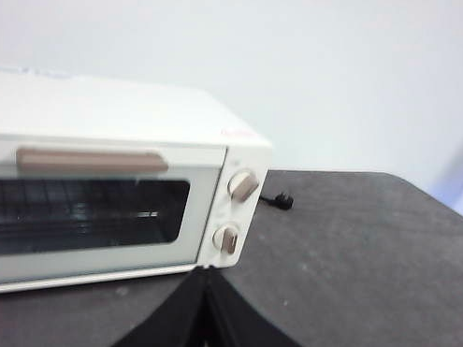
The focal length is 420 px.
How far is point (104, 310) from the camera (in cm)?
48.8
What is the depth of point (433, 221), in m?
0.94
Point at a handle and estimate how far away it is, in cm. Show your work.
Position in the image: (30, 158)
Edges: (16, 158), (165, 162)
Size in pixels = sqrt((165 - 16)**2 + (162 - 158)**2) = 149 px
True size ~ 13.3 cm
Distance from the camera = focal length * true size / size in pixels = 420 * 13.3 / 149 = 37.5 cm
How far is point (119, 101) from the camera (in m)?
0.51
